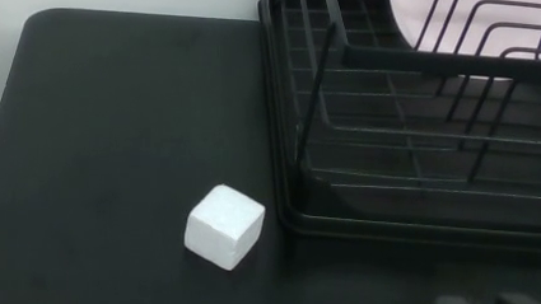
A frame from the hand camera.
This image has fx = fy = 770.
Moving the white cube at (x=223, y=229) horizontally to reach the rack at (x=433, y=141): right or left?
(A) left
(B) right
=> B
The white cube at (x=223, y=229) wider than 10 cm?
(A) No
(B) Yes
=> A
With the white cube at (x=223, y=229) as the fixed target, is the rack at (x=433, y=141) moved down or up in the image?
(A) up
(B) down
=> B
